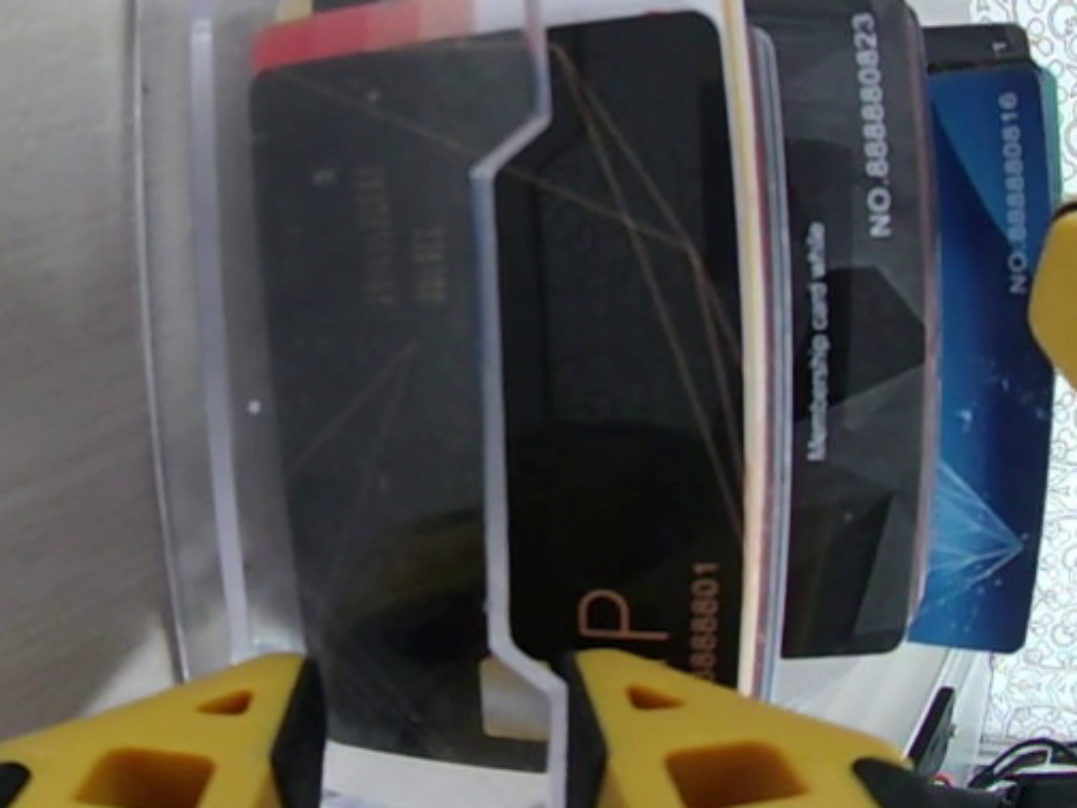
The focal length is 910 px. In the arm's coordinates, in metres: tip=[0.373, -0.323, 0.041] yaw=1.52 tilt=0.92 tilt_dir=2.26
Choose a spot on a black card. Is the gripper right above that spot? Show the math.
Black card: at (847, 35)
Spot straight below the gripper: (427, 716)
Offset right in the picture: about 0.023 m
Offset up in the picture: about 0.073 m
Picture right, in the arm's axes = (cos(yaw), sin(yaw)) = (cos(1.52), sin(1.52)) = (0.051, 0.999)
Picture up, in the arm's axes = (-sin(yaw), cos(yaw)) = (-0.999, 0.051)
Move = offset right * picture right + offset up * picture up = 0.023 * (0.051, 0.999) + 0.073 * (-0.999, 0.051) = (-0.072, 0.027) m
New position = tip + move = (0.373, -0.323) + (-0.072, 0.027) = (0.301, -0.296) m
Distance to move = sqrt((-0.072)^2 + 0.027^2) = 0.077 m
Lined up (within 0.02 m)? 0.077 >= 0.02, so no
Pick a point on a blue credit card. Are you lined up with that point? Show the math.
Blue credit card: at (994, 152)
Spot straight below the gripper: (427, 716)
Offset right in the picture: about 0.065 m
Offset up in the picture: about 0.067 m
Picture right, in the arm's axes = (cos(yaw), sin(yaw)) = (cos(1.52), sin(1.52)) = (0.051, 0.999)
Picture up, in the arm's axes = (-sin(yaw), cos(yaw)) = (-0.999, 0.051)
Move = offset right * picture right + offset up * picture up = 0.065 * (0.051, 0.999) + 0.067 * (-0.999, 0.051) = (-0.064, 0.068) m
New position = tip + move = (0.373, -0.323) + (-0.064, 0.068) = (0.309, -0.255) m
Distance to move = sqrt((-0.064)^2 + 0.068^2) = 0.093 m
Lined up (within 0.02 m)? 0.093 >= 0.02, so no
